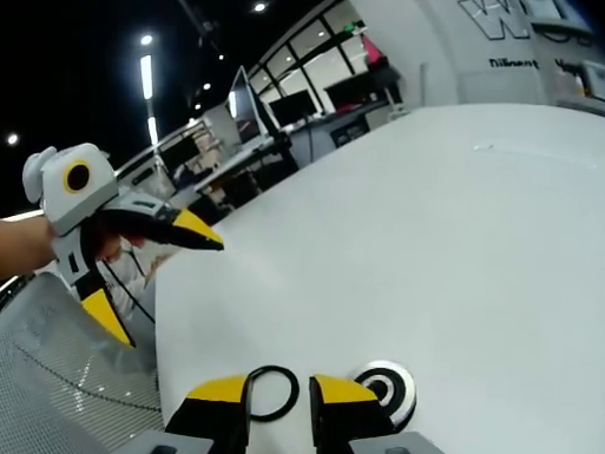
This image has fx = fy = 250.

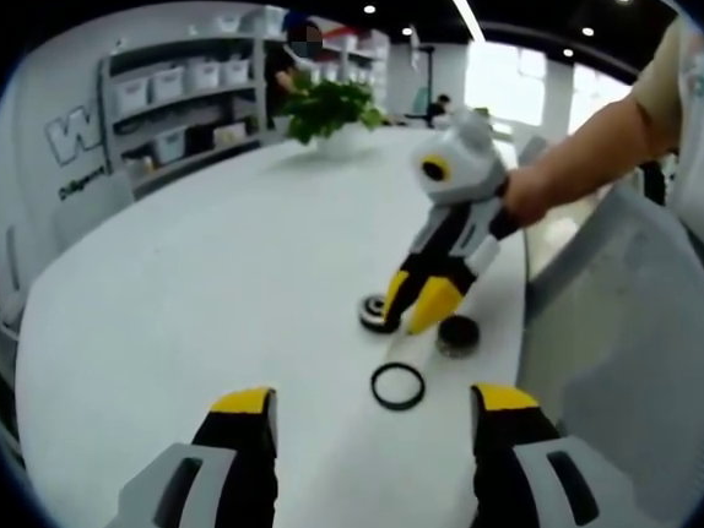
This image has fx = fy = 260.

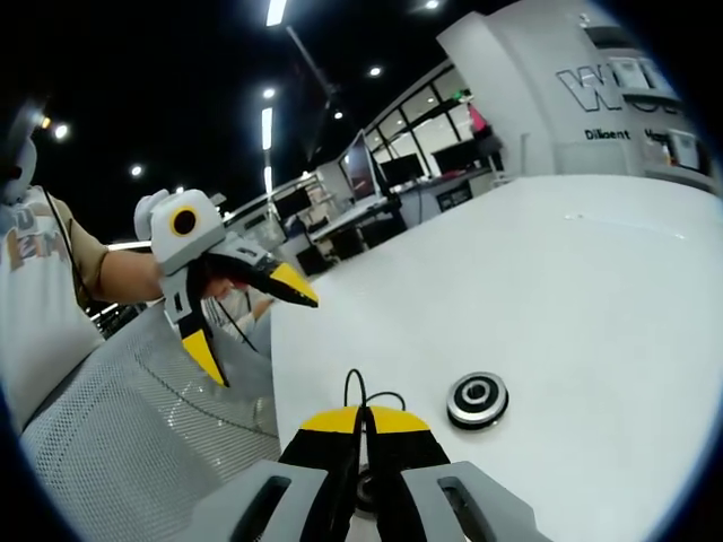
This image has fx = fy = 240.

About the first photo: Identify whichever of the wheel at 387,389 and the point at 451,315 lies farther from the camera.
I'd go with the point at 451,315.

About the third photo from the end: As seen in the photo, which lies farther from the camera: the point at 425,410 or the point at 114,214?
The point at 114,214.

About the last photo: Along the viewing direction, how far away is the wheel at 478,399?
I'd estimate 13.2 cm.

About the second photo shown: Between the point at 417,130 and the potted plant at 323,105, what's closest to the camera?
I'd say the potted plant at 323,105.

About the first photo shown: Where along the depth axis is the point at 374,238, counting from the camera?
Its depth is about 26.4 cm.

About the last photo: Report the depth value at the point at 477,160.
It's roughly 214.7 cm from the lens.

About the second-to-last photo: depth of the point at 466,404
Estimated at 17.9 cm.

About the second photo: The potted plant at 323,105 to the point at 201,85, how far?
Around 164.9 cm, point to point.

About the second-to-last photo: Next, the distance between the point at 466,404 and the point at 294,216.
Approximately 41.4 cm.

